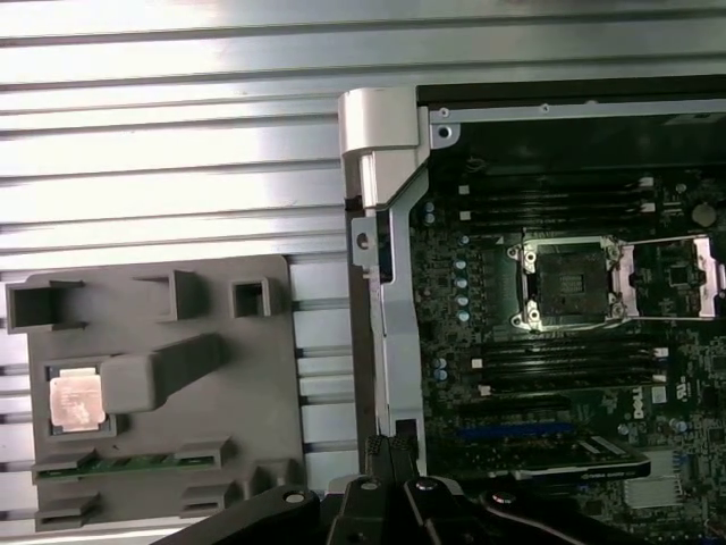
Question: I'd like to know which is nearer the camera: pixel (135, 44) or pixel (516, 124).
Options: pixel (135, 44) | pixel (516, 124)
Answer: pixel (516, 124)

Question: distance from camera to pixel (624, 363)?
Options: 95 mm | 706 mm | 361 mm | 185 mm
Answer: 361 mm

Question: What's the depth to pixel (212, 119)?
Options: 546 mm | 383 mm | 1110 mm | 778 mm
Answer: 383 mm

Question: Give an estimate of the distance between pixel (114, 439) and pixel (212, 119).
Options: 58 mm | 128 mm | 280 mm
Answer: 280 mm

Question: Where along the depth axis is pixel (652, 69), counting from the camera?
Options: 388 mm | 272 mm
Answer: 388 mm

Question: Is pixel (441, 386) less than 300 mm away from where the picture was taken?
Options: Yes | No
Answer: No

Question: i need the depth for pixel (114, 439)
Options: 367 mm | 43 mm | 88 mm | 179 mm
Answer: 367 mm

